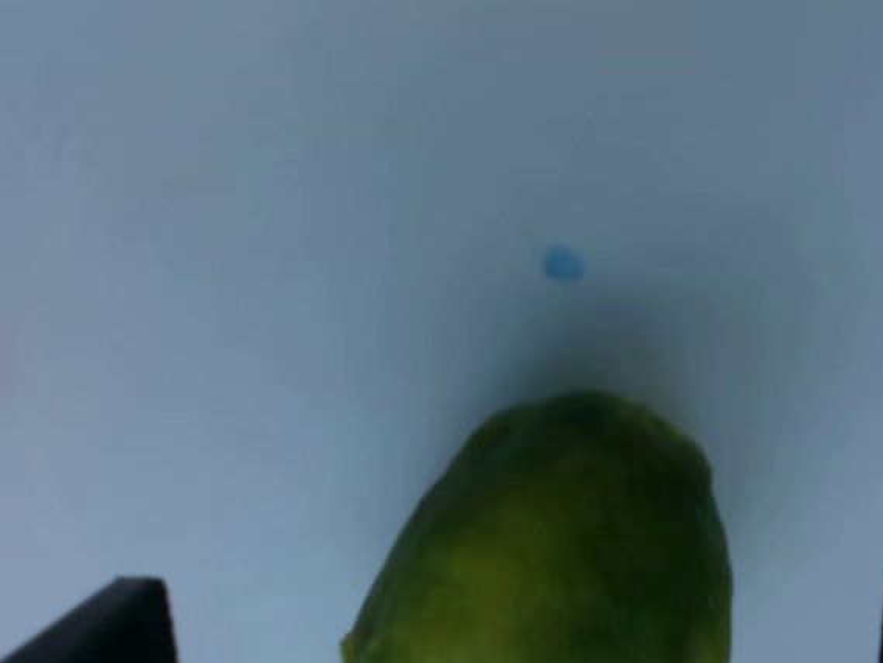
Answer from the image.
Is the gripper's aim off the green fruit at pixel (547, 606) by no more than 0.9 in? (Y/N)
Y
